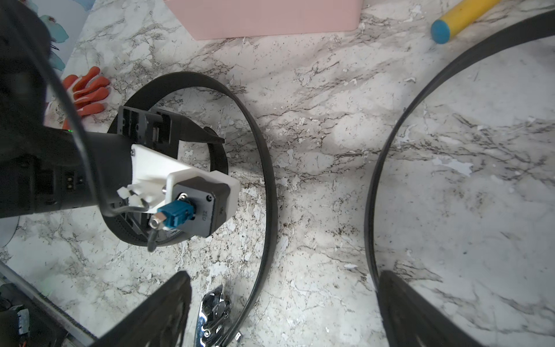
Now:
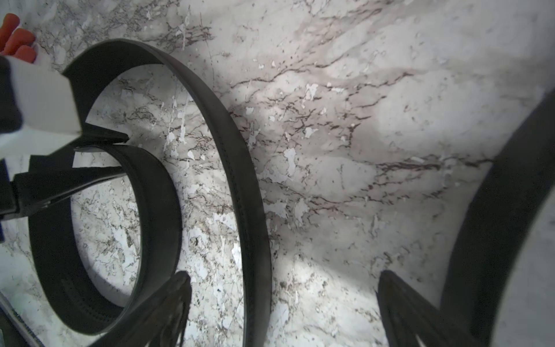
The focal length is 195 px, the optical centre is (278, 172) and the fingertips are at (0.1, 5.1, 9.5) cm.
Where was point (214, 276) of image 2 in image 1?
[240, 228]
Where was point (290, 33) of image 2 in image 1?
[291, 93]
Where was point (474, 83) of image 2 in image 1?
[373, 118]
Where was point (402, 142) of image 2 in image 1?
[345, 144]
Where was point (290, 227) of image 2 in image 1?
[290, 191]
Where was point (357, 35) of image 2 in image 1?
[324, 96]
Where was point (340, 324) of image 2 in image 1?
[318, 241]
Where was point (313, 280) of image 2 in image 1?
[303, 219]
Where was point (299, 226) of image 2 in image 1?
[295, 190]
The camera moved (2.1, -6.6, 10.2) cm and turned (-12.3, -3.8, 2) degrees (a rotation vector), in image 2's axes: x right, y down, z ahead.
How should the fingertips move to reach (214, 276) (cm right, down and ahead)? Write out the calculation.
In image 1: (240, 228)
Lens distortion: small
Corrected for the turn = (240, 228) rotated by (12.3, 3.8, -2) degrees = (256, 185)
Shift in y = 185 - 276 = -91 px
Pixels from centre = 185 - 172 = 13 px
Depth = (focal length * move down - pixels from centre * move ahead) / shift = (195 * (-6.6) - 13 * 10.2) / (-91) = (-1287 - 132.6) / (-91) = -1419.6 / (-91) = 15.6 cm
Right of the camera: about -5.2 cm
Down from the camera: about 7.8 cm
Offset = (right, down, depth) - fingertips = (-5.2, 7.8, 15.6) - (0.1, 5.1, 9.5) = (-5.3, 2.7, 6.1) cm
Would the fingertips close on that exact spot? no
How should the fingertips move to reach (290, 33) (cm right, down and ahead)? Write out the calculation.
In image 1: (291, 93)
Lens distortion: small, but non-square pixels can throw off triangulation
Depth: about 13.8 cm
Right of the camera: about 0.9 cm
Down from the camera: about -9.2 cm
Offset = (right, down, depth) - fingertips = (0.9, -9.2, 13.8) - (0.1, 5.1, 9.5) = (0.8, -14.3, 4.3) cm
Would the fingertips close on that exact spot? no
